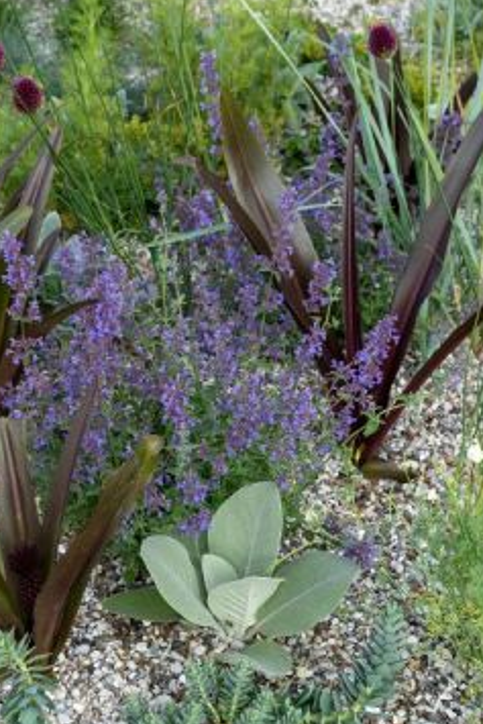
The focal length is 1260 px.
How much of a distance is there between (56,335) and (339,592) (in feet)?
3.19

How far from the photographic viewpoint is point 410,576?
2.80 meters

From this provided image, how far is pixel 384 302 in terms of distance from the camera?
3.23m

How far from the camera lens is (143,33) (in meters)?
4.54

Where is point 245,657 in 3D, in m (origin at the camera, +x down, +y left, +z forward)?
(0.57, -0.01, 2.40)

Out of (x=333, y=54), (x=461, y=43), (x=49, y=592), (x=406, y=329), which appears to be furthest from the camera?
(x=461, y=43)

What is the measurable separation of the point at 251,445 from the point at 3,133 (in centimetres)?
159

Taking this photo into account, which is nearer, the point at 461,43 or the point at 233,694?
the point at 233,694

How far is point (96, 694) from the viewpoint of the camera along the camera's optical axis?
258cm

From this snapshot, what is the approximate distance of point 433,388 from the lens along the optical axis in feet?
10.7

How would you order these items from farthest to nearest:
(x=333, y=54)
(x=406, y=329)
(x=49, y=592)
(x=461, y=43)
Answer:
(x=461, y=43), (x=333, y=54), (x=406, y=329), (x=49, y=592)

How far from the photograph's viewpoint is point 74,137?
3.62 metres

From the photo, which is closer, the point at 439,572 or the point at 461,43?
the point at 439,572

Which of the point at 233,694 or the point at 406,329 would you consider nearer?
the point at 233,694

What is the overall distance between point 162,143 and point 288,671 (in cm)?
156

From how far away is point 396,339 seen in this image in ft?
9.30

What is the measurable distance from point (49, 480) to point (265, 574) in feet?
1.91

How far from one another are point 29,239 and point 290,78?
5.14ft

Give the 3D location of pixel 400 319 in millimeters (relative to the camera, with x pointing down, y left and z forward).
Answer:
(-96, -360, 2885)

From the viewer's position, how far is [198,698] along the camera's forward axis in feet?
8.11

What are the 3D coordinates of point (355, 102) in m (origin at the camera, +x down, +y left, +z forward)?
(-0.68, -0.30, 3.40)

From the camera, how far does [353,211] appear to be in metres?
2.90

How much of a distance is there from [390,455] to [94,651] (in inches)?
35.8
